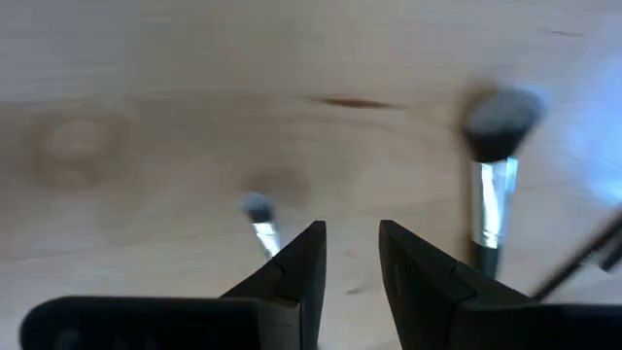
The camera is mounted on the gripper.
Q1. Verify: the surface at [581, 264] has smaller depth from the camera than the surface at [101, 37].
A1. Nope

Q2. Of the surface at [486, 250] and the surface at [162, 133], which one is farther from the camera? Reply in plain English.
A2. I'd go with the surface at [486, 250].

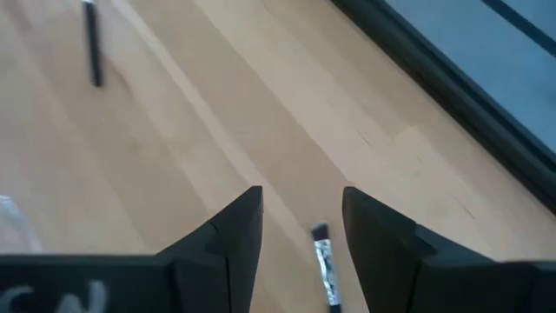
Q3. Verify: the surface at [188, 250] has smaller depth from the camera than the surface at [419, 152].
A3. Yep

